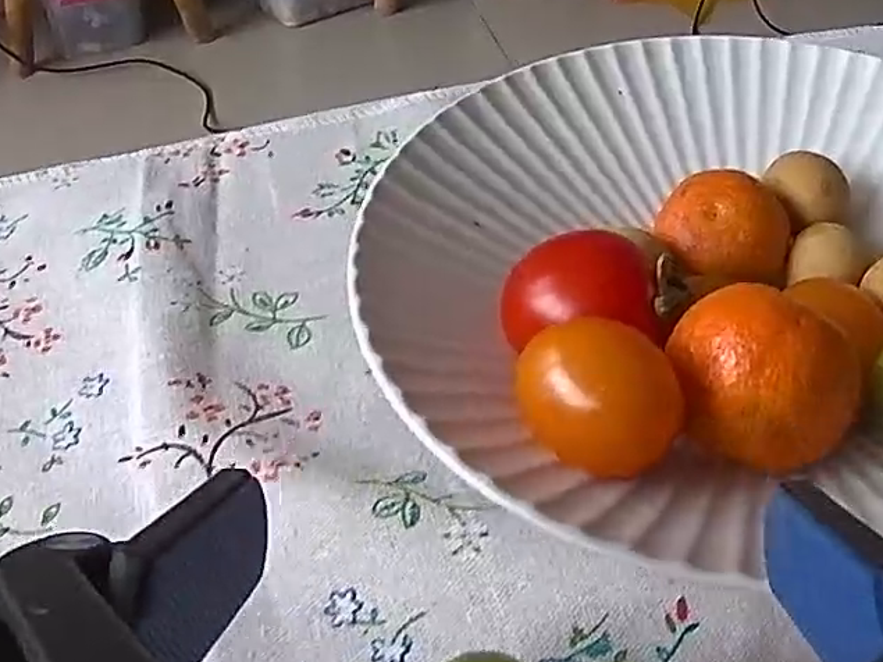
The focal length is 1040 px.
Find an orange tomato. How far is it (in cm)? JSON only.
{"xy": [597, 385], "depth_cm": 20.1}
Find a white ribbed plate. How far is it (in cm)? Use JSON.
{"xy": [588, 135], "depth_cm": 31.5}
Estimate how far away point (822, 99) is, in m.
0.322
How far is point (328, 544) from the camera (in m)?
0.228
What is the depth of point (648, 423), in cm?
20.1
